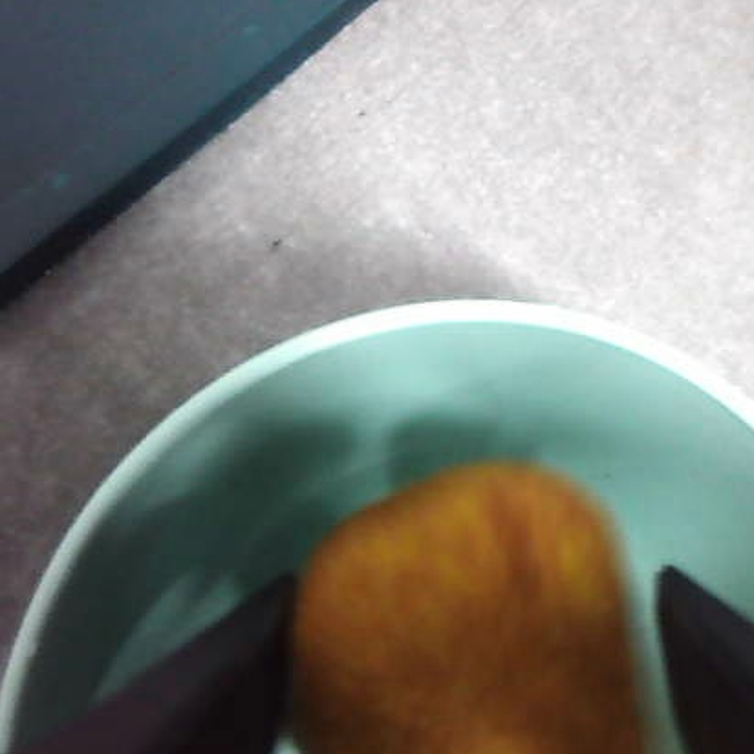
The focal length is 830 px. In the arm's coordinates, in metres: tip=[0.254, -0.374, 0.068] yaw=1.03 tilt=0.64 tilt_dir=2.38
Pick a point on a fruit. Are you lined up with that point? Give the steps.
Fruit: pixel (469, 689)
Where the gripper would land, going straight down: (489, 594)
Offset right in the image ≈ -0.006 m
Offset up in the image ≈ -0.012 m
Image right, in the arm's axes = (cos(yaw), sin(yaw)) = (cos(1.03), sin(1.03)) = (0.515, 0.857)
Image up, in the arm's axes = (-sin(yaw), cos(yaw)) = (-0.857, 0.515)
Move = offset right * image right + offset up * image up = -0.006 * (0.515, 0.857) + (-0.012) * (-0.857, 0.515) = (0.007, -0.011) m
Target = tip + move = (0.254, -0.374) + (0.007, -0.011) = (0.261, -0.385) m
Distance to move = sqrt(0.007^2 + (-0.011)^2) = 0.013 m
Lined up (within 0.02 m)? 0.013 < 0.02, so yes
